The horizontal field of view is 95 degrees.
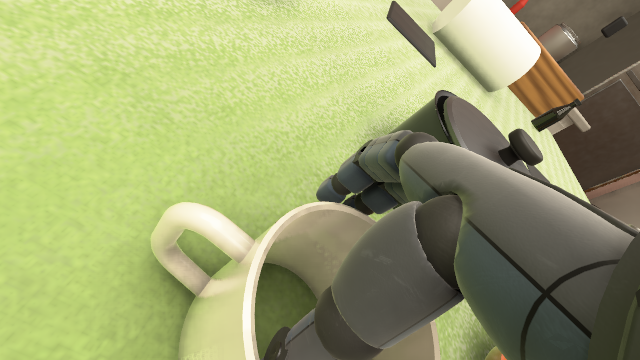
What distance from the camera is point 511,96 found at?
50.69 inches

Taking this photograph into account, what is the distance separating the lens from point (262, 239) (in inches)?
4.33

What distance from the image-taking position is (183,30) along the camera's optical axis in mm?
255

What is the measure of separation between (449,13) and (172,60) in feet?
3.103

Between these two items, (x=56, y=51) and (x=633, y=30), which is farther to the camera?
(x=633, y=30)

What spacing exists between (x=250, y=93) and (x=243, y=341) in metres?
0.222

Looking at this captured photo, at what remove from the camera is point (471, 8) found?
0.822 meters

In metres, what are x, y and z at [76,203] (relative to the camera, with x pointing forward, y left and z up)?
(0.147, 0.122, -0.012)

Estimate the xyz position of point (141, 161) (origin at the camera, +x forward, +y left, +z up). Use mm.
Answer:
(177, 108, 11)

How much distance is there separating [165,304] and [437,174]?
0.475 ft

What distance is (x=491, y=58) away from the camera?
2.908 feet

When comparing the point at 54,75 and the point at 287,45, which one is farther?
the point at 287,45

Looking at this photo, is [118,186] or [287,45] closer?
[118,186]

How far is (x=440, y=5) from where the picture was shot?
1.926 metres

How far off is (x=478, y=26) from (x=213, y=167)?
933 mm

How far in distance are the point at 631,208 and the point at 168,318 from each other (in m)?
4.674

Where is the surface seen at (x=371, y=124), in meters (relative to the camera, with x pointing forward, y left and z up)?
(0.377, -0.066, 0.071)

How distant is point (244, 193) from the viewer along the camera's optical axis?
8.27 inches

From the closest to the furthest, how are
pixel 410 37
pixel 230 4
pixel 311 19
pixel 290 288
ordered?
pixel 290 288 < pixel 230 4 < pixel 311 19 < pixel 410 37

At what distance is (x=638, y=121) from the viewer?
2.243 m

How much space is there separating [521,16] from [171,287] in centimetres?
336.1

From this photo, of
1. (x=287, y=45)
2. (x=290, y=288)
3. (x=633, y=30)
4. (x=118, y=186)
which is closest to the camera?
(x=118, y=186)

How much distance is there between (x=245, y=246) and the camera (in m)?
0.116
